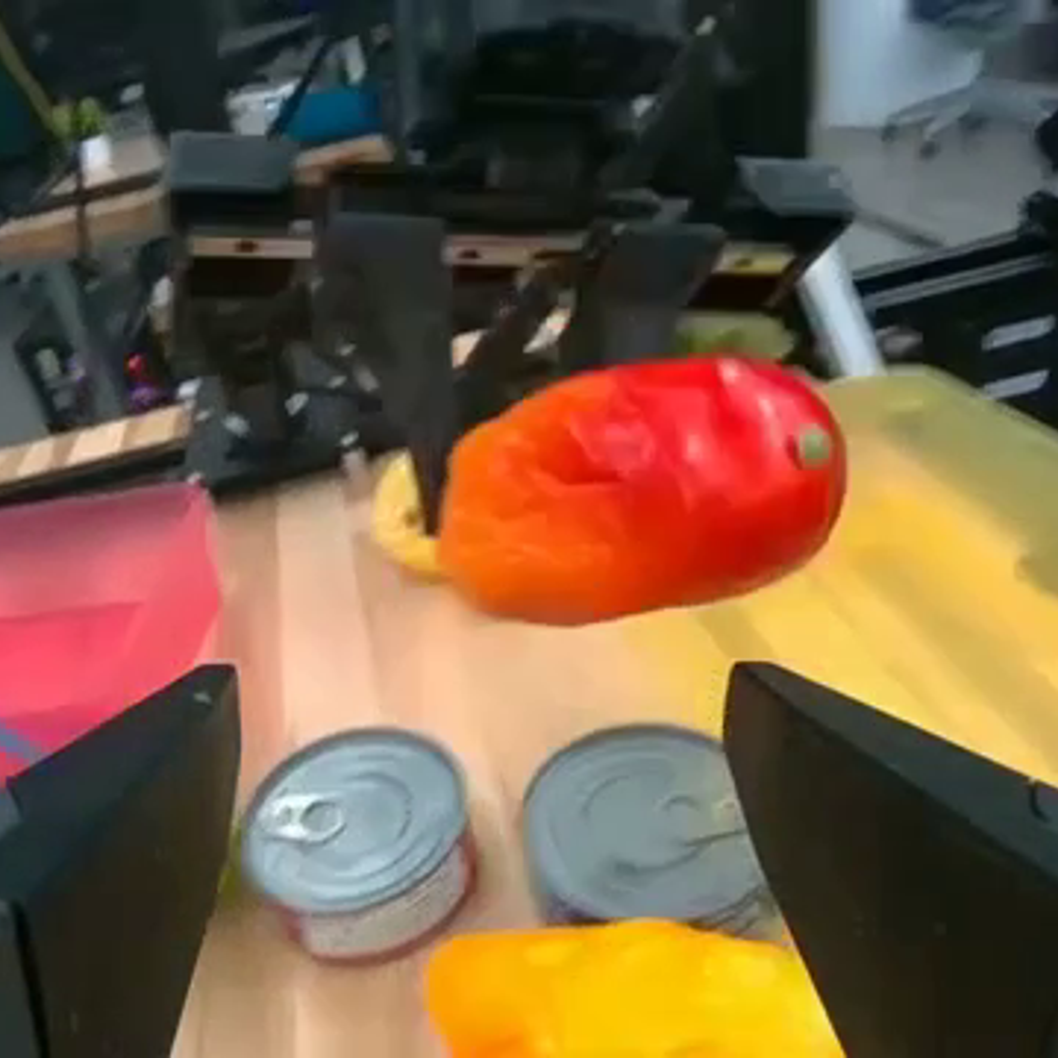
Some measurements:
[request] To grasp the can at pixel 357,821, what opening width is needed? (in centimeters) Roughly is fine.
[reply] 8
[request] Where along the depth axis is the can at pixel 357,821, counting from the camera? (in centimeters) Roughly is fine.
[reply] 35
